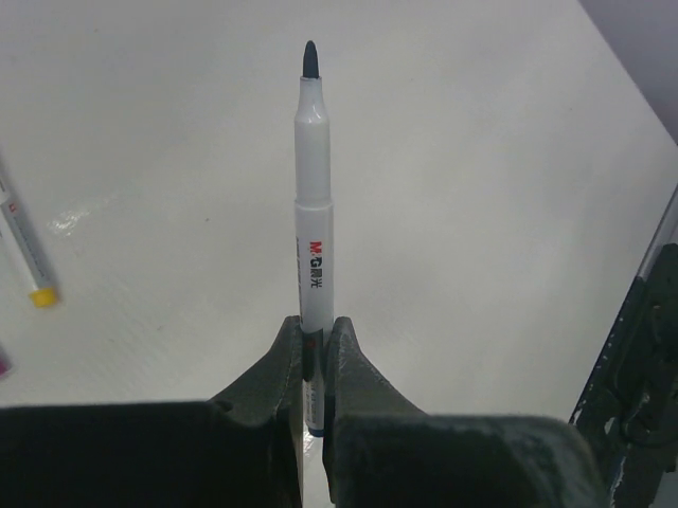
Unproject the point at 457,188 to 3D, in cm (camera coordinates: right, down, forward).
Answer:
(9.3, -5.7, 33.9)

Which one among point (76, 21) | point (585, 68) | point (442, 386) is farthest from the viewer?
point (585, 68)

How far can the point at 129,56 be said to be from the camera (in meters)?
0.244

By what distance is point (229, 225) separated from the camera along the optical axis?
0.252 metres

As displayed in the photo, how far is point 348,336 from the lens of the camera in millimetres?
130

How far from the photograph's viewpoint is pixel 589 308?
384mm

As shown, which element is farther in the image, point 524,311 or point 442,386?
point 524,311

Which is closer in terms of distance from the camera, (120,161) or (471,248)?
(120,161)

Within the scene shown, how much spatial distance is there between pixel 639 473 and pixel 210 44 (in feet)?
1.608

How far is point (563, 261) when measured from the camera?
38.0cm

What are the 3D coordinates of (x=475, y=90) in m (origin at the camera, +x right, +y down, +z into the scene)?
(0.119, -0.152, 0.371)

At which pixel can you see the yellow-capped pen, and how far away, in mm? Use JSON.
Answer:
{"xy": [28, 265], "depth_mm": 201}

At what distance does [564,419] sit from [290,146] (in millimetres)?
313

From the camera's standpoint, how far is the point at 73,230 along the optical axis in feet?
0.705

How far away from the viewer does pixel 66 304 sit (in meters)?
0.208

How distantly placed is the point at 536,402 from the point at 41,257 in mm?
356

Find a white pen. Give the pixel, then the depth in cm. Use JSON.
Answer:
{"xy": [314, 212], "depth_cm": 9.9}

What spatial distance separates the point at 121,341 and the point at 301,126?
0.182 metres

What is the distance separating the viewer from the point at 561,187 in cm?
40.0
